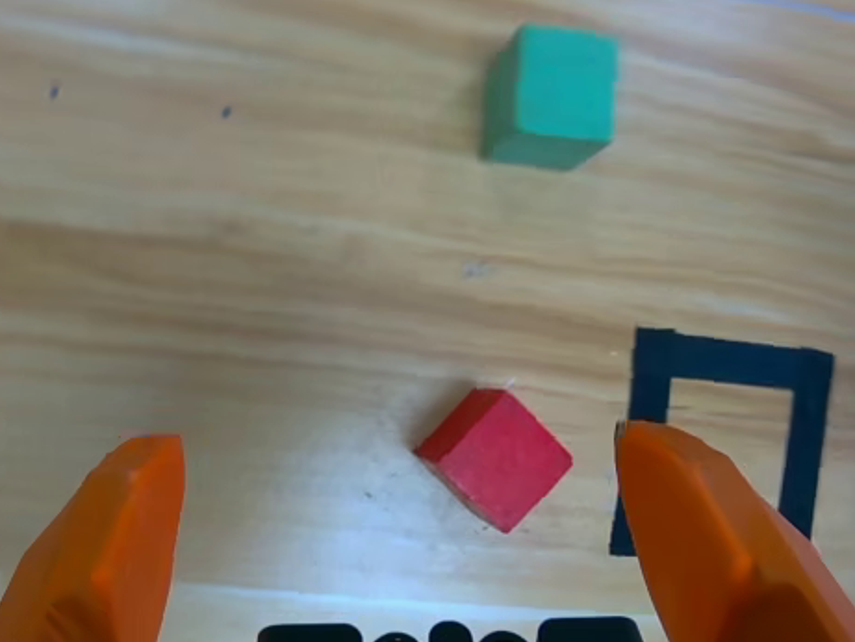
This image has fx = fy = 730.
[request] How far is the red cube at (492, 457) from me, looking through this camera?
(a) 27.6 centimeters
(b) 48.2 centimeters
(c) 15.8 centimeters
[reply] a
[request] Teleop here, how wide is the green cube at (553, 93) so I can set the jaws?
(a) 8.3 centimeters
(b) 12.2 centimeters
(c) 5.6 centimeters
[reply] c
